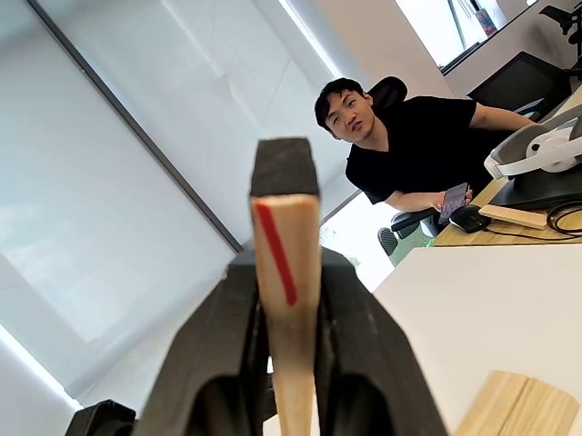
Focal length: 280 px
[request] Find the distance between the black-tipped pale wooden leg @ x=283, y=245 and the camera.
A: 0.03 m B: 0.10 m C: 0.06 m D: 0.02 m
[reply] C
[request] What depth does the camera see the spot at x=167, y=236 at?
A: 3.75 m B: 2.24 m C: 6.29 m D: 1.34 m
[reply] D
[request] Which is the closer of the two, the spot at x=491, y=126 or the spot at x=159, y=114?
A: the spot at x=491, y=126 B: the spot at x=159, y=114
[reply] A
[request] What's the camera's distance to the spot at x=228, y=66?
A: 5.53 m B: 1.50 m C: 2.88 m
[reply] B
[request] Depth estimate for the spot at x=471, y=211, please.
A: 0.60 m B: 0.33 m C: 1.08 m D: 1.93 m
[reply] A
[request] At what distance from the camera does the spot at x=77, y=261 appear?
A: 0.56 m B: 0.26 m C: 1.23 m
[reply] C
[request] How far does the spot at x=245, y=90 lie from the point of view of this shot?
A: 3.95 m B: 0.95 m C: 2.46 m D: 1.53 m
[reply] D
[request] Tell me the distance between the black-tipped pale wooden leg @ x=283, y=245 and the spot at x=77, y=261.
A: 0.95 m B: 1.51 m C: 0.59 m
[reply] B
